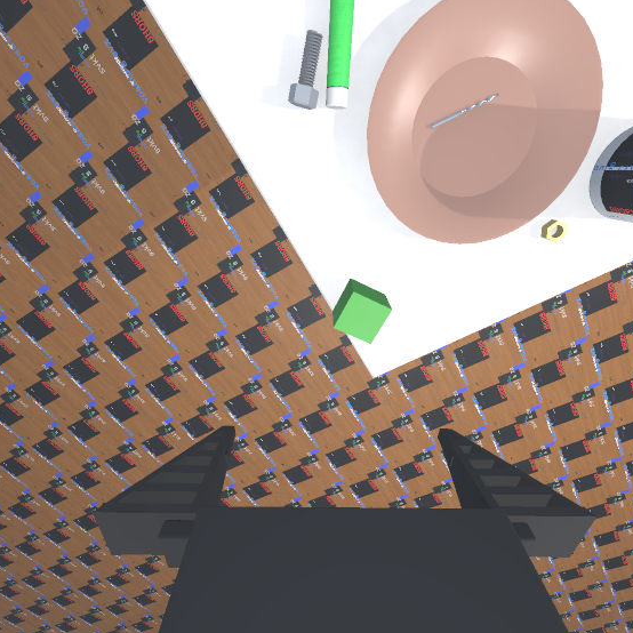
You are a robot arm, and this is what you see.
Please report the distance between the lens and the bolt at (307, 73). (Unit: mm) About 239 mm.
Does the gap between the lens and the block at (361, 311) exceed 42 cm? Nope.
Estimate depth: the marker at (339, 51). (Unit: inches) About 9.1 in.
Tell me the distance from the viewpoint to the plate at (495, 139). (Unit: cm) About 26.1 cm.
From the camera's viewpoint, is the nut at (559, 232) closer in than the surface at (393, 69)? Nope.
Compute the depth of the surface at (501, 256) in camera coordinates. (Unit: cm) About 30.3 cm.
